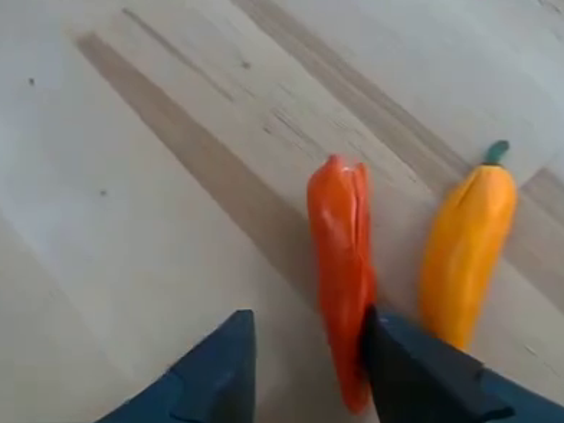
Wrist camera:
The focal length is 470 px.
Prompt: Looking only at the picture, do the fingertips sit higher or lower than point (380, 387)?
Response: higher

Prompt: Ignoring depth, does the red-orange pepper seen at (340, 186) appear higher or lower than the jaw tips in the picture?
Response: higher

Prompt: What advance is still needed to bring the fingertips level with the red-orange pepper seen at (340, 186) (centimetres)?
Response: 0.8

